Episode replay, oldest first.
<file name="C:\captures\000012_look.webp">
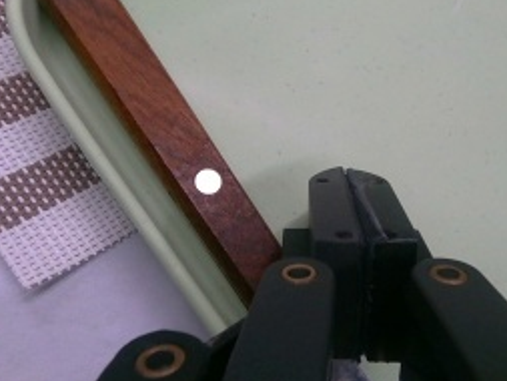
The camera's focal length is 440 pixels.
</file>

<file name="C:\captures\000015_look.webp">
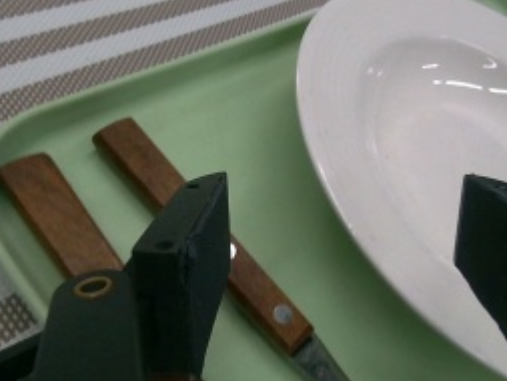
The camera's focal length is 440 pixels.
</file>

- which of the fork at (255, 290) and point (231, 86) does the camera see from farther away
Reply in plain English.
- Point (231, 86) is the farther one.
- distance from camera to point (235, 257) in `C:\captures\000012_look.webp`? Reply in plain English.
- Close to 0.093 m.
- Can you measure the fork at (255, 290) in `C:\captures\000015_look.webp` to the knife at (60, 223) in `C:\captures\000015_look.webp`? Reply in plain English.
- Straight line: 0.061 m.
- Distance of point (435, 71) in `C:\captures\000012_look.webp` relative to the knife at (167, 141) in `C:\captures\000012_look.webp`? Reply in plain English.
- Somewhere around 0.094 m.
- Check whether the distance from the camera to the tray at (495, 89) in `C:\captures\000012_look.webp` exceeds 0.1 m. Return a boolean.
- True
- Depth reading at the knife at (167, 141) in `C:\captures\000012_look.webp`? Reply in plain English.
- I'd estimate 0.100 m.
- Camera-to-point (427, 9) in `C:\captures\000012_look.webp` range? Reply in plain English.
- 0.150 m or so.
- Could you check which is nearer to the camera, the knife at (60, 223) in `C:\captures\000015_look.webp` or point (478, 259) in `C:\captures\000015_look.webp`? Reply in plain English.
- That would be point (478, 259) in `C:\captures\000015_look.webp`.
